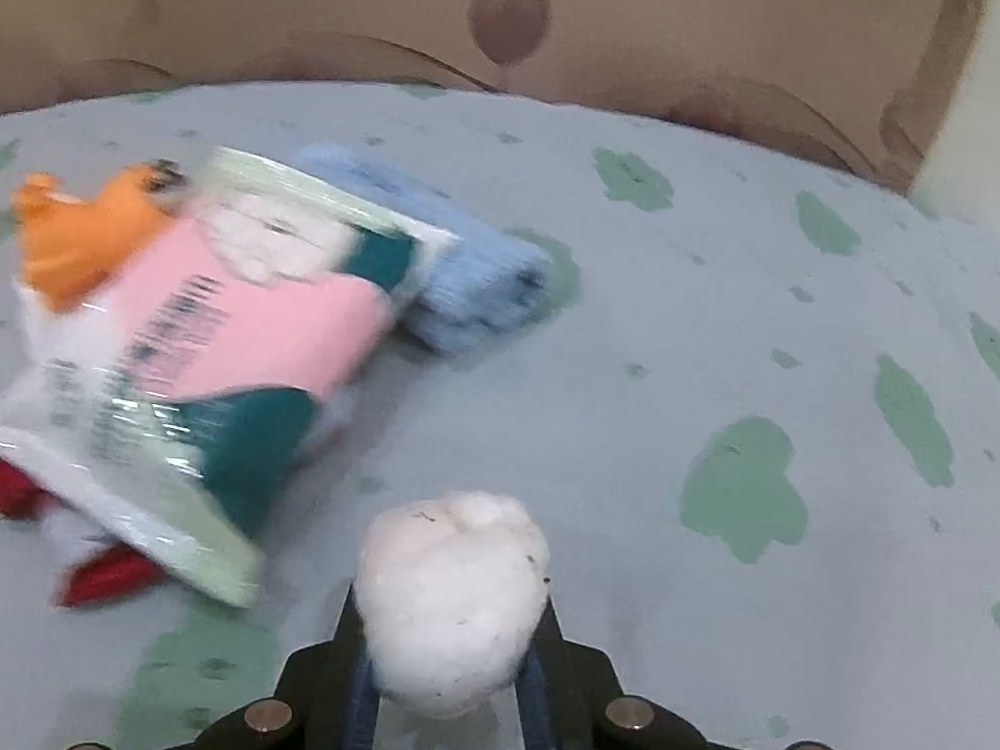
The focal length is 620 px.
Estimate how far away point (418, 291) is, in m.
0.20
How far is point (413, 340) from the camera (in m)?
0.22
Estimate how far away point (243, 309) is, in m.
0.15
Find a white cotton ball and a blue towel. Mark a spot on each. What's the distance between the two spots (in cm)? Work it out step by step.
White cotton ball: pixel (453, 572), depth ≈ 9.8 cm
Blue towel: pixel (487, 286), depth ≈ 20.3 cm
Difference across the image ≈ 7.4 cm
Depth difference = 20.3 − 9.8 = 10.5 cm
Distance = √(difference across the image² + depth difference²) = √(7.4² + 10.5²) = 12.8 cm
